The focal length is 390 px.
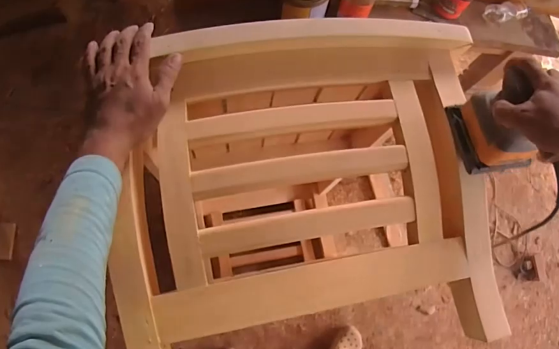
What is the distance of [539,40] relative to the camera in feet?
2.908

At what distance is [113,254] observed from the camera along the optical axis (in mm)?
418

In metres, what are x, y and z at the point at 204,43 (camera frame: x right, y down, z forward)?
(-0.098, -0.165, 0.468)

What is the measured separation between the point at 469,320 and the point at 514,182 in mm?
1364

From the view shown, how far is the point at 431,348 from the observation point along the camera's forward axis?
4.492 feet

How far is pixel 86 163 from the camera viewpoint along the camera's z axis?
14.32 inches

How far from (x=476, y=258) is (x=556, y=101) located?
24.2 cm

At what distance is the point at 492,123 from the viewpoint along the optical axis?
1.385 ft

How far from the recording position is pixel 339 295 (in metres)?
0.447

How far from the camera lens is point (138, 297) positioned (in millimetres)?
417

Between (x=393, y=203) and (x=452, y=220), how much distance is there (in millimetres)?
101

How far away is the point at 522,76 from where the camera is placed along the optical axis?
0.378 metres

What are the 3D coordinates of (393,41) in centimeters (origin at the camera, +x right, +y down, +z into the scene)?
(14.7, -19.3, 51.7)

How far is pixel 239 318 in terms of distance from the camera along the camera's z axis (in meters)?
0.439

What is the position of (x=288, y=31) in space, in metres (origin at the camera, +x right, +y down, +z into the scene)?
(0.004, -0.187, 0.492)
